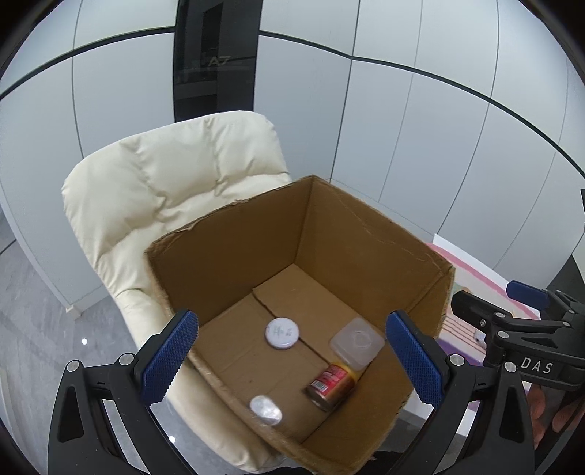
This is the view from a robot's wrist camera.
Let me know the depth of the spot at (264,278). A rough figure will do. Looks like 0.45 metres.
distance from camera to the spot at (270,270)? A rough figure will do. Estimated at 0.44 metres.
How far back from the lens is the spot at (379,221)? A rough figure will do. It's about 0.32 metres away.
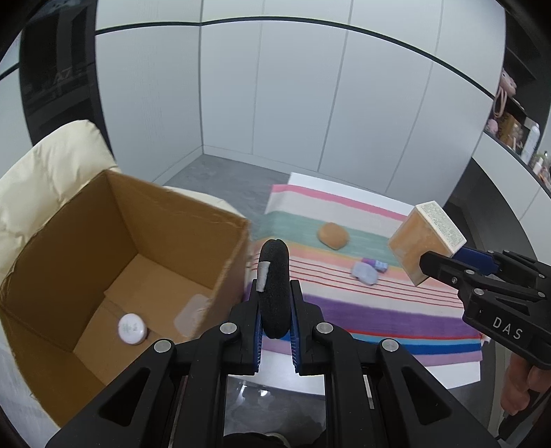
Let me know the depth of the spot at (174,155). A rough figure will do. Looks like 1.27 metres.
distance from camera to the spot at (156,144)? A rough figure will do. Estimated at 1.07 metres.
How far back from the lens is the spot at (398,73)? A rough figure will do. It's about 0.76 metres away.
